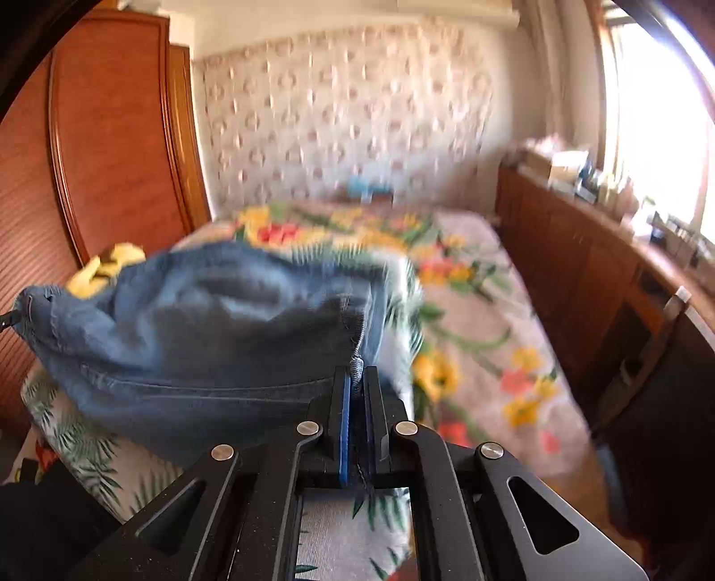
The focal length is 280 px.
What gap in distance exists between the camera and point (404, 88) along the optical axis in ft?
4.919

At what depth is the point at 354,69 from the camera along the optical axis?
1.455 meters

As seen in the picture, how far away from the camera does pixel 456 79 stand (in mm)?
1373

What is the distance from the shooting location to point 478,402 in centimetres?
52.5

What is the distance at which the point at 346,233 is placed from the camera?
4.091 feet

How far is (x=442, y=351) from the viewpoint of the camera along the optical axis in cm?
65.1

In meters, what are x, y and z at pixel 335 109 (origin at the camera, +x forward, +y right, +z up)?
(1.665, -0.135, 1.435)

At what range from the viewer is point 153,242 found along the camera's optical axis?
1.089 m

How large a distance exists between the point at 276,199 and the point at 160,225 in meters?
1.162

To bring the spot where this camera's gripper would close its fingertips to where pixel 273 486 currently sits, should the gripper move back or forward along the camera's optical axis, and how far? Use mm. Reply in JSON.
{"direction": "back", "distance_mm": 75}

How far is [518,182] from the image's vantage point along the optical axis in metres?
1.445

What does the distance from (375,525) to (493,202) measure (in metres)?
2.236

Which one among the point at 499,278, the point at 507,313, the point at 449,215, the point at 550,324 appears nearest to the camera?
the point at 507,313

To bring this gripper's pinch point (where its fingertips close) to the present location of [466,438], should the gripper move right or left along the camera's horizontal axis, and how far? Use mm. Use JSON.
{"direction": "right", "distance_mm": 215}

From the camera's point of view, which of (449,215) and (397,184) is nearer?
(449,215)

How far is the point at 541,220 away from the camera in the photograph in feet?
4.026

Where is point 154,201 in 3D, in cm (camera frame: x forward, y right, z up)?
(105.1, -99.1, 52.2)

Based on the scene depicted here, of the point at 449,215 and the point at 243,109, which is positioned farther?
the point at 243,109

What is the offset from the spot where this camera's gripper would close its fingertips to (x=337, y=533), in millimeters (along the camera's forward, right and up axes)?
(46, -15, -152)

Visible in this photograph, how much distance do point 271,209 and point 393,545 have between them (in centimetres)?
156.9

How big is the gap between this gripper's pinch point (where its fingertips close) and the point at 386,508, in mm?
154

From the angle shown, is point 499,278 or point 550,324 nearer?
point 499,278

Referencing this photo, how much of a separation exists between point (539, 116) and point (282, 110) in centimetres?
196.4

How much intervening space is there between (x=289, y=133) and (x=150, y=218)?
1.268 metres

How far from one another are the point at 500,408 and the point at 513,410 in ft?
0.099

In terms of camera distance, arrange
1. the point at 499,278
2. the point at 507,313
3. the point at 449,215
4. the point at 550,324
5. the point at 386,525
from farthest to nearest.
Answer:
the point at 449,215, the point at 550,324, the point at 499,278, the point at 507,313, the point at 386,525

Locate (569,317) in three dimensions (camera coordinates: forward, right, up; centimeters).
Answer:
(100.5, 100.0, -5.0)
